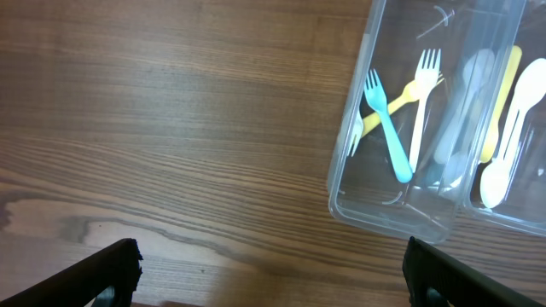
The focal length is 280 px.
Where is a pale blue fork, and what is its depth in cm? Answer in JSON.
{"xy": [374, 93], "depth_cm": 38.4}
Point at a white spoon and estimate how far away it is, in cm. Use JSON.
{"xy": [479, 66], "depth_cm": 37.6}
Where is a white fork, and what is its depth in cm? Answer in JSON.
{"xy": [427, 72], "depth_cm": 38.0}
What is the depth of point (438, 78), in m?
0.379
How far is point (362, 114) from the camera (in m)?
0.385
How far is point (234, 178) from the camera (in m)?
0.396
